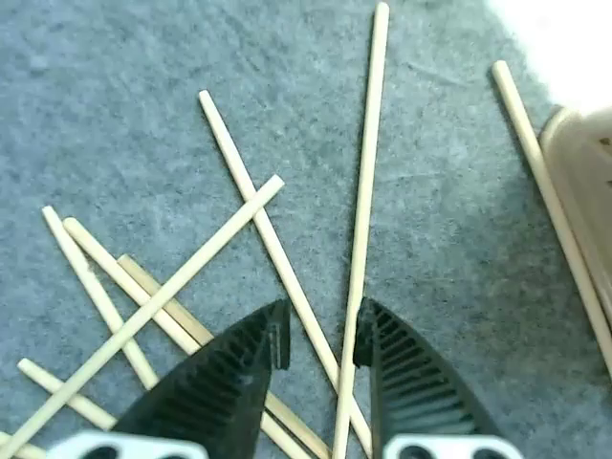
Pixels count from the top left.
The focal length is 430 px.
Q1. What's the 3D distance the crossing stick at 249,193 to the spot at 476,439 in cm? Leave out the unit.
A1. 12.2

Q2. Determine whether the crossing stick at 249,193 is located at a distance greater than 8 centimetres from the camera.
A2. Yes

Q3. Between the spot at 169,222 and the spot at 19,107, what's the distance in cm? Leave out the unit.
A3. 7.2

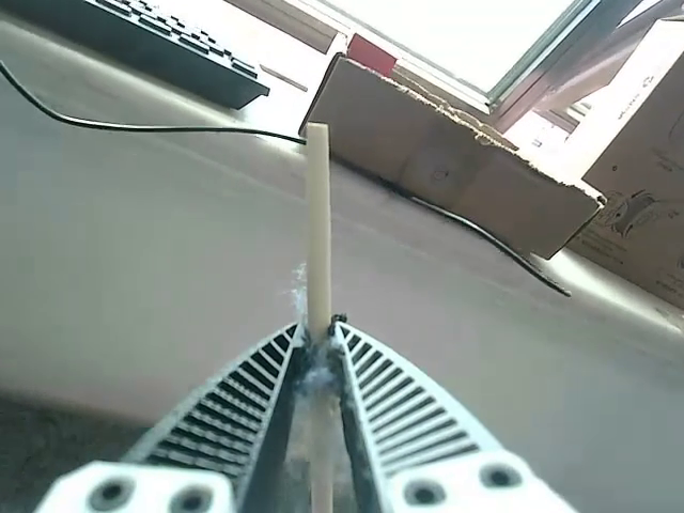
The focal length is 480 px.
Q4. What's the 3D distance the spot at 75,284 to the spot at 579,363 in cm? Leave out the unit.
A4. 39.3

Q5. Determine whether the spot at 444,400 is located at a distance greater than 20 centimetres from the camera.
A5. No

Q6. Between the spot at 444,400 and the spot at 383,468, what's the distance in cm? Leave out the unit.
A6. 2.0

